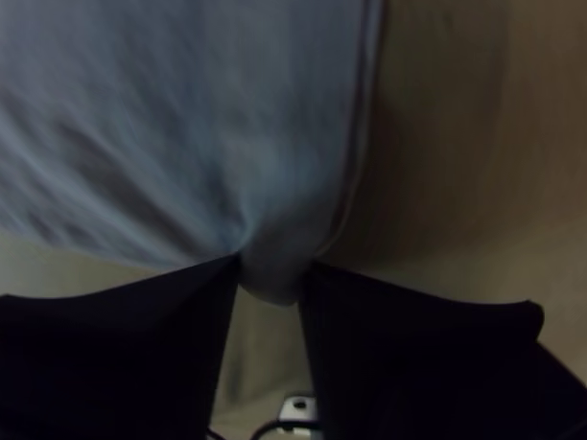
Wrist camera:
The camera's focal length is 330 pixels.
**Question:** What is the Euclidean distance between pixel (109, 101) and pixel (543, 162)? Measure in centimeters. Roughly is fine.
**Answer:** 15 cm

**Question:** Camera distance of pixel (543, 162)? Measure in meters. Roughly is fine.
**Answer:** 0.09 m or so.

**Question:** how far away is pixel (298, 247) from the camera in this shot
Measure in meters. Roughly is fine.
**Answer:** Its depth is about 0.11 m.

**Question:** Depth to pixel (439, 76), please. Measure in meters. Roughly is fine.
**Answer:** 0.08 m.

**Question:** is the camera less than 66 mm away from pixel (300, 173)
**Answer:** no

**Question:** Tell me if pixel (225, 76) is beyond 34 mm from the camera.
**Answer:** yes

